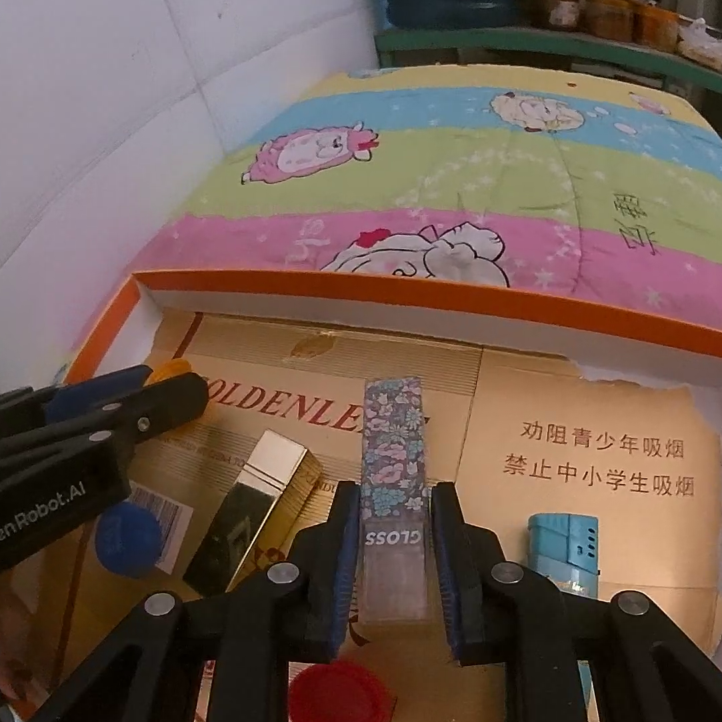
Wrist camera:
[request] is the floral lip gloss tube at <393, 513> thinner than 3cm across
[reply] yes
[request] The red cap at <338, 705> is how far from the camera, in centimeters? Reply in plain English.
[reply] Seen from the camera, the red cap at <338, 705> lies at a depth of 9.1cm.
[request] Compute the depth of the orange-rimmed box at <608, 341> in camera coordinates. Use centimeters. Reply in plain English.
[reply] The orange-rimmed box at <608, 341> has a depth from the camera of 14.1cm.
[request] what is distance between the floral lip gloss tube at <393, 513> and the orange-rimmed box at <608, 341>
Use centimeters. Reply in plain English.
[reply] Measured in 3D, the distance from the floral lip gloss tube at <393, 513> to the orange-rimmed box at <608, 341> is 10.0cm.
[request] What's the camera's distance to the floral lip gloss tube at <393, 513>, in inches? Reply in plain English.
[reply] Looking through the camera, the floral lip gloss tube at <393, 513> is about 4.4in away.
